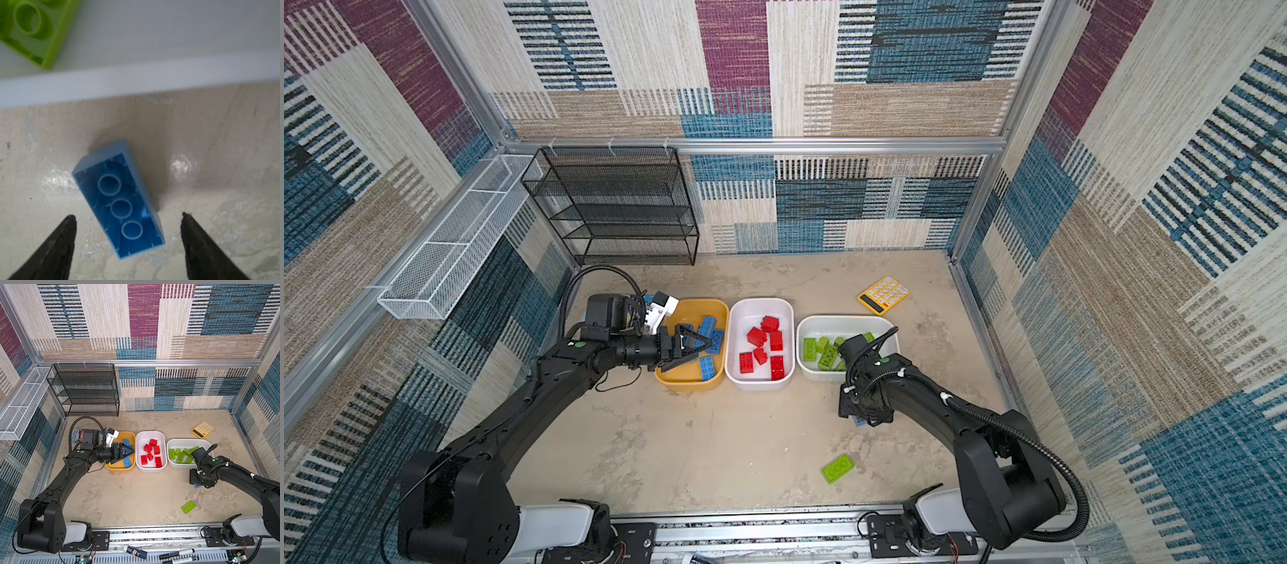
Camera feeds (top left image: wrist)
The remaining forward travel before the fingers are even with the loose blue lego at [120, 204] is 8 mm.
